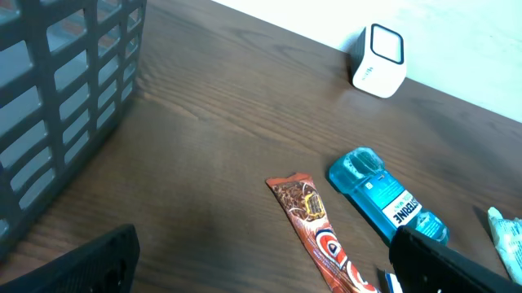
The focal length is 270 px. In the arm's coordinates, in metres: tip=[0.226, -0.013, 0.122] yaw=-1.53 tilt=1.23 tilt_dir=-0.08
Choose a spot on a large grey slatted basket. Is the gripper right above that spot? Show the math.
Large grey slatted basket: pixel (44, 129)
Where the gripper would land: below the image
Error right in the image ≈ -0.109 m
Error up in the image ≈ 0.062 m
Image right, in the arm's axes = (cos(yaw), sin(yaw)) = (cos(-1.53), sin(-1.53)) = (0.041, -0.999)
Image up, in the arm's axes = (-sin(yaw), cos(yaw)) = (0.999, 0.041)
Move = error right × image right + error up × image up = -0.109 × (0.041, -0.999) + 0.062 × (0.999, 0.041) = (0.057, 0.111) m
Target = tip + move = (0.226, -0.013) + (0.057, 0.111) = (0.283, 0.098) m
Distance to move = √(0.057² + 0.111²) = 0.125 m
Lined up (within 0.02 m)? 0.125 ≥ 0.02, so no
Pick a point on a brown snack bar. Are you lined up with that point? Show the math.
Brown snack bar: pixel (294, 190)
Where the gripper would land: below the image
Error right in the image ≈ 0.077 m
Error up in the image ≈ 0.112 m
Image right, in the arm's axes = (cos(yaw), sin(yaw)) = (cos(-1.53), sin(-1.53)) = (0.041, -0.999)
Image up, in the arm's axes = (-sin(yaw), cos(yaw)) = (0.999, 0.041)
Move = error right × image right + error up × image up = 0.077 × (0.041, -0.999) + 0.112 × (0.999, 0.041) = (0.115, -0.072) m
Target = tip + move = (0.226, -0.013) + (0.115, -0.072) = (0.341, -0.085) m
Distance to move = √(0.115² + (-0.072)²) = 0.136 m
Lined up (within 0.02 m)? 0.136 ≥ 0.02, so no
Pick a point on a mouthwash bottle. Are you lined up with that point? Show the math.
Mouthwash bottle: pixel (361, 178)
Where the gripper would land: below the image
Error right in the image ≈ 0.152 m
Error up in the image ≈ 0.136 m
Image right, in the arm's axes = (cos(yaw), sin(yaw)) = (cos(-1.53), sin(-1.53)) = (0.041, -0.999)
Image up, in the arm's axes = (-sin(yaw), cos(yaw)) = (0.999, 0.041)
Move = error right × image right + error up × image up = 0.152 × (0.041, -0.999) + 0.136 × (0.999, 0.041) = (0.142, -0.146) m
Target = tip + move = (0.226, -0.013) + (0.142, -0.146) = (0.368, -0.159) m
Distance to move = √(0.142² + (-0.146)²) = 0.204 m
Lined up (within 0.02 m)? 0.204 ≥ 0.02, so no
